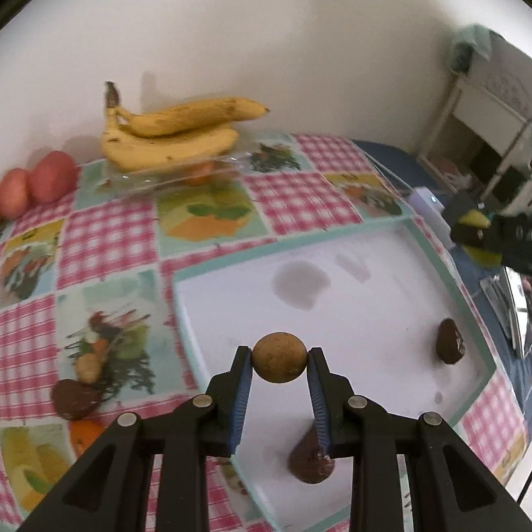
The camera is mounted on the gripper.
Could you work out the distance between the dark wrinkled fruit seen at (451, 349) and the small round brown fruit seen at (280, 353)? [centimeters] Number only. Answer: 19.6
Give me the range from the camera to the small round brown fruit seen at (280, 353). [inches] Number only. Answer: 4.2
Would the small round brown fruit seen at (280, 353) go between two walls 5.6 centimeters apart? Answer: Yes
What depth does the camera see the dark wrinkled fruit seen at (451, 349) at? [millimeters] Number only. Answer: 199
